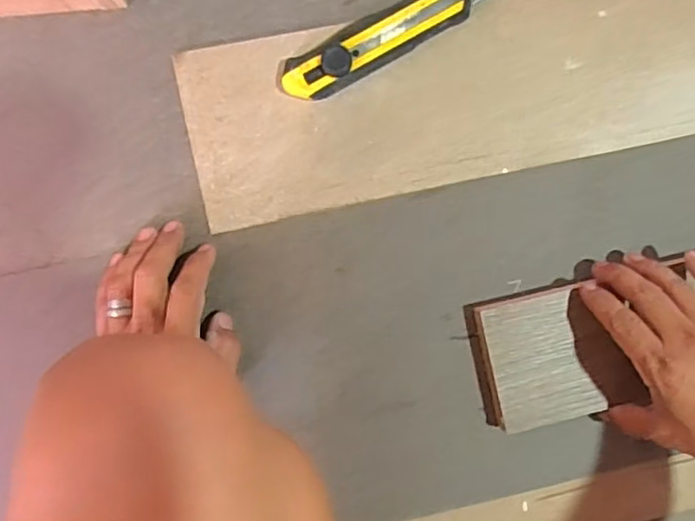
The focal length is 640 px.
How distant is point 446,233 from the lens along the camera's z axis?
1.548ft

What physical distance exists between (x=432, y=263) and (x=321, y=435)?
0.150 meters

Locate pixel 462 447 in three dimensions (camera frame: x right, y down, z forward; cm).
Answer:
(8.6, 14.0, 47.2)

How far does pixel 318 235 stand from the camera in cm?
46.5

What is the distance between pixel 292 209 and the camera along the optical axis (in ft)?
1.529

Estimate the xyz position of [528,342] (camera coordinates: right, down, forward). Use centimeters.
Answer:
(13.0, 5.9, 45.1)

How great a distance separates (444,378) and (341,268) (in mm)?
112

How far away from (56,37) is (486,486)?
0.448 metres

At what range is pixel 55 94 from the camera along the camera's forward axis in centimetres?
46.4

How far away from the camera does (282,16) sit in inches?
18.47

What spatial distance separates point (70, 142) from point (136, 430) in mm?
294

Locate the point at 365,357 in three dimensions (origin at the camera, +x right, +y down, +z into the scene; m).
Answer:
(0.013, 0.072, 0.469)

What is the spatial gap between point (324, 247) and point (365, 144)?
0.266ft

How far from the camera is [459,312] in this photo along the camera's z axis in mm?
471

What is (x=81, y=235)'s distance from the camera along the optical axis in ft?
1.540

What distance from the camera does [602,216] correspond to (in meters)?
0.475

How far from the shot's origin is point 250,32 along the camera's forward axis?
1.535 ft

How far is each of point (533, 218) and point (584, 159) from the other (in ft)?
0.190
